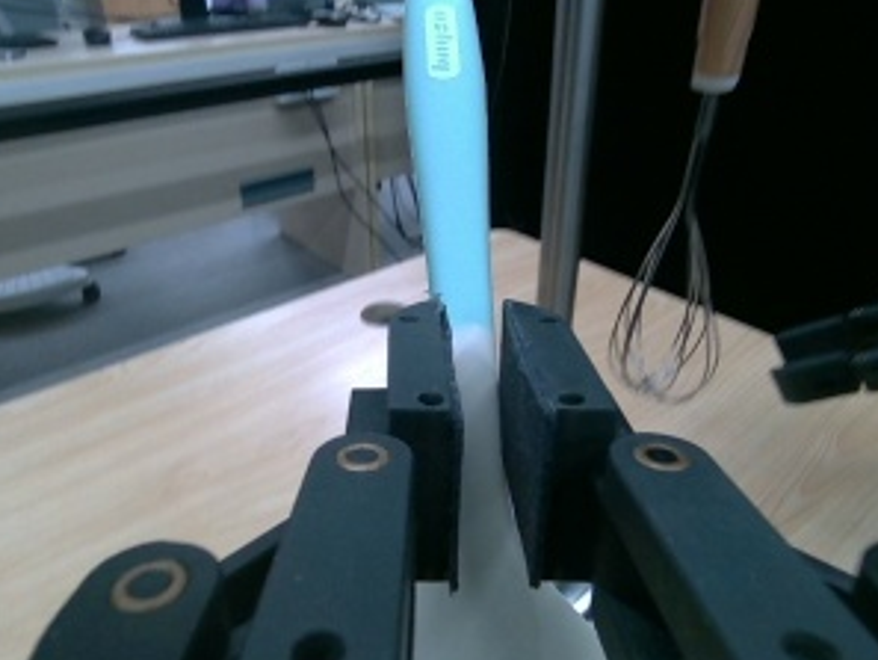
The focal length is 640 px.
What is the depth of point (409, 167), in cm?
184.0
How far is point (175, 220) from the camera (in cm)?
152.4
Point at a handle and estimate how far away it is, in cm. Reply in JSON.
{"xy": [728, 25], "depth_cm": 22.7}
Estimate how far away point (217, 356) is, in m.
0.59
